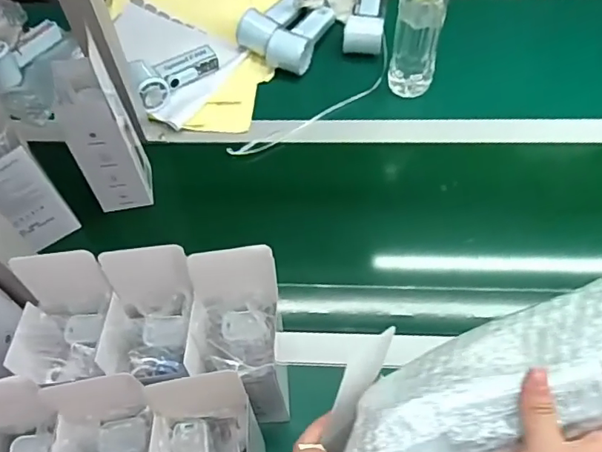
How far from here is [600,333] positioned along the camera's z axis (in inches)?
12.75

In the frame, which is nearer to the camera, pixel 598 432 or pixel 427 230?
pixel 598 432

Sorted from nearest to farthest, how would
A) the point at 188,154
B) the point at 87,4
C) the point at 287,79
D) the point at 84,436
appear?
the point at 84,436 → the point at 87,4 → the point at 287,79 → the point at 188,154

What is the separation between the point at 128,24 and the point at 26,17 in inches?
8.32

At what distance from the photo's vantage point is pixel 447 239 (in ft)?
4.353

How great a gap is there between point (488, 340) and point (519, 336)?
20 mm

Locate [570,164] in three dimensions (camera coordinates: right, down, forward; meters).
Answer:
(0.594, -0.129, 1.206)

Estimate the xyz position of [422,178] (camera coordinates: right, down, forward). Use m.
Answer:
(0.287, -0.107, 1.280)

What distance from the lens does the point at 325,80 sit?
2.855 ft

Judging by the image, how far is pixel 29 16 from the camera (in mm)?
976

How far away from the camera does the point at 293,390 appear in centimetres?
59.1

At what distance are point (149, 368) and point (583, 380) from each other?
34.6cm

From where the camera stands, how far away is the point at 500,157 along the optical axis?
1262 millimetres

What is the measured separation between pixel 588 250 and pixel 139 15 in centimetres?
106.3

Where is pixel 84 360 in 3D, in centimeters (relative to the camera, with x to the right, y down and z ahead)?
(-19.0, 11.9, 44.1)

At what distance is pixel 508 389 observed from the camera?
330 millimetres

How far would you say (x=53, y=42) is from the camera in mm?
901

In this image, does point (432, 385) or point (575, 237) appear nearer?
point (432, 385)

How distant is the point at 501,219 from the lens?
4.260 feet

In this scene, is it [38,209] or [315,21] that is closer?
[38,209]

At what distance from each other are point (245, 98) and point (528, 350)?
0.621 metres

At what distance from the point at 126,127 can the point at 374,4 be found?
1.626ft

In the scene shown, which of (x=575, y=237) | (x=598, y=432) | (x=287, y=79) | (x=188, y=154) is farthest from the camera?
(x=575, y=237)
